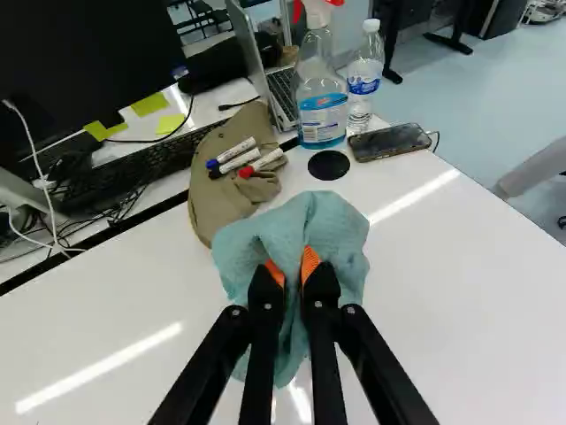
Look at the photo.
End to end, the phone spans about 16cm.
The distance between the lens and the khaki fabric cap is 41cm.
